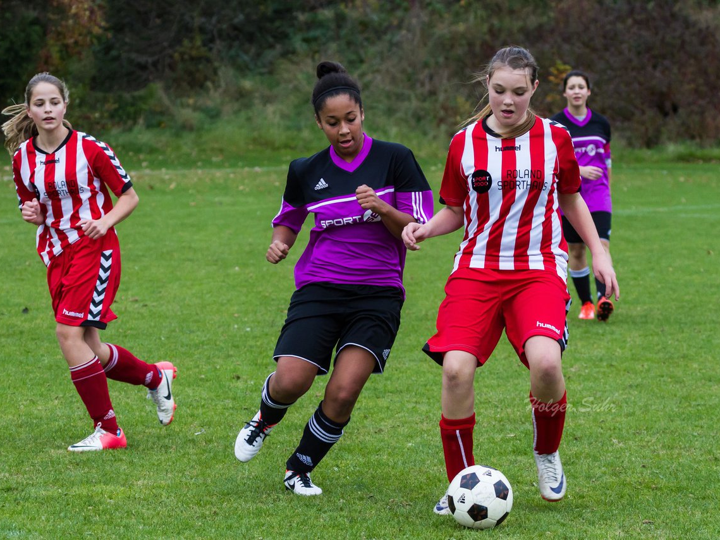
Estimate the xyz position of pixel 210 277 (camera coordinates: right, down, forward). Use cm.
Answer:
(-158, 8, 2221)

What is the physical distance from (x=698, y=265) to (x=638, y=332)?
7.31 m

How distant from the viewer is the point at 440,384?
43.9 feet

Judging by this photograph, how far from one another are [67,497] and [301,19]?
208 ft

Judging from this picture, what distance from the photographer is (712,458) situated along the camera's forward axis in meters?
10.1

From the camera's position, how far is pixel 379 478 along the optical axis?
9625 millimetres

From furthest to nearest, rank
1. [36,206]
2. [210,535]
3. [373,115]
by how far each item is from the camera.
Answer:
[373,115]
[36,206]
[210,535]

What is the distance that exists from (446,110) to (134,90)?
12311mm

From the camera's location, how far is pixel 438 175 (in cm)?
4749

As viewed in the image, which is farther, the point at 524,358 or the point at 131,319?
the point at 131,319

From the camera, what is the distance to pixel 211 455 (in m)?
10.4

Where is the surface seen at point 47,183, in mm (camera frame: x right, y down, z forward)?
(-1589, -442, 10686)

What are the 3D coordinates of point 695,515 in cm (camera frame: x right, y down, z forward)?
(134, 98, 840)

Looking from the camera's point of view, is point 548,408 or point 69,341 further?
point 69,341

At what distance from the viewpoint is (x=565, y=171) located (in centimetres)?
879

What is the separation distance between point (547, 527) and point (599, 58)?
5419 centimetres

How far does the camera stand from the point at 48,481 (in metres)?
9.38

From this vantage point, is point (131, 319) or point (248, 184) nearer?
point (131, 319)

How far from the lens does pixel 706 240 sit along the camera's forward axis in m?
28.3

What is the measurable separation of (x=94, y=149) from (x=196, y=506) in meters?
2.78

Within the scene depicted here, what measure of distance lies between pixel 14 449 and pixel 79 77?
57.4 meters

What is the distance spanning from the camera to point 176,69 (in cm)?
6977

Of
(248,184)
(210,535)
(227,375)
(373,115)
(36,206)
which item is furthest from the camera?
(373,115)
